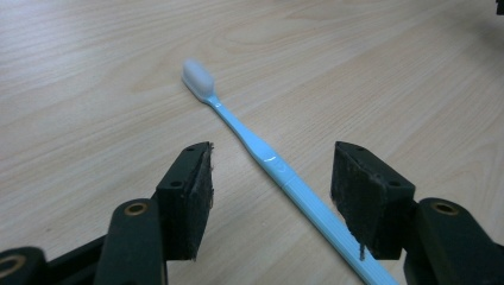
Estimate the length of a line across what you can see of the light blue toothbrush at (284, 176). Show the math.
Real size ≈ 1.1 cm
Edge pixels: (278, 183), (292, 170)
Size in pixels = √((292 − 278)² + (183 − 170)²) = 19 px
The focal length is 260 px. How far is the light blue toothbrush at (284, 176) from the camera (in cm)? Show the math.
Distance from the camera = focal length × real size ÷ size in pixels = 260 × 1.1 ÷ 19 = 15.1 cm
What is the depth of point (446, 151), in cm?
19.4
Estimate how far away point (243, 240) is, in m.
0.129
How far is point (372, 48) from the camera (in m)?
0.246
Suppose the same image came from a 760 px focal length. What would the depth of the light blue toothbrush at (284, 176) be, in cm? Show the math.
Distance from the camera = focal length × real size ÷ size in pixels = 760 × 1.1 ÷ 19 = 44.0 cm
